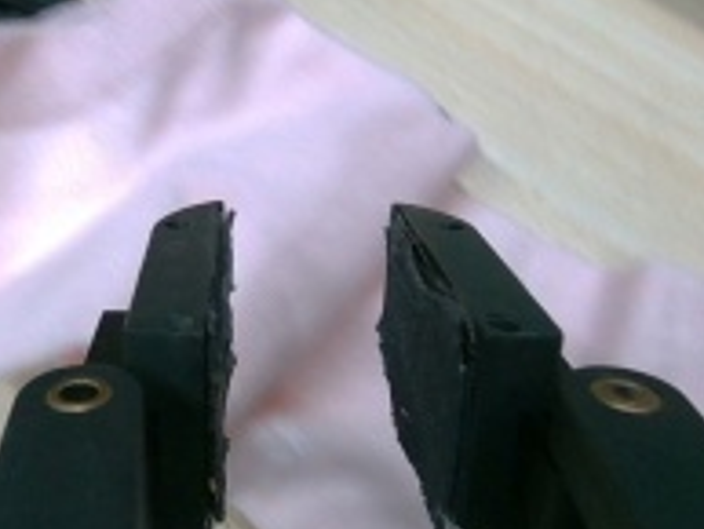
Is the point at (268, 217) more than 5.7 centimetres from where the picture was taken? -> yep
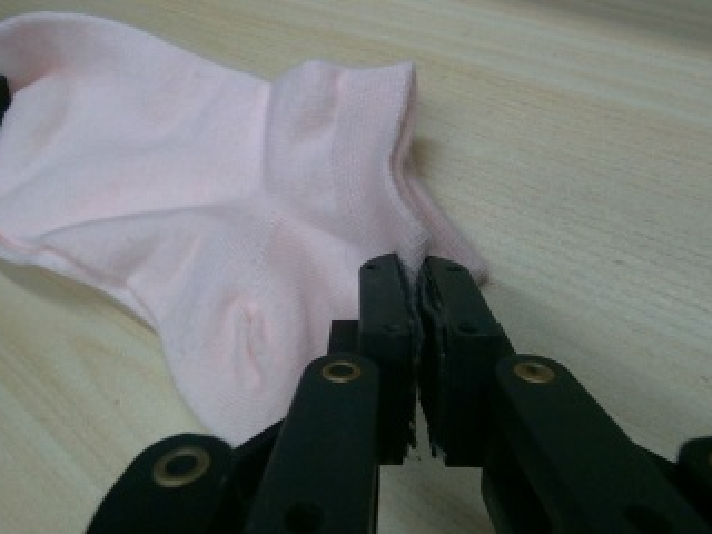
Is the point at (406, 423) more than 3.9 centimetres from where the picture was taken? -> yep
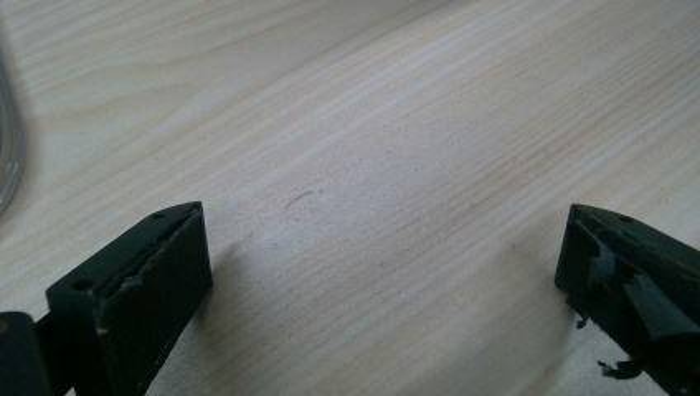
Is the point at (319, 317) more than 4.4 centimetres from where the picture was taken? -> yep
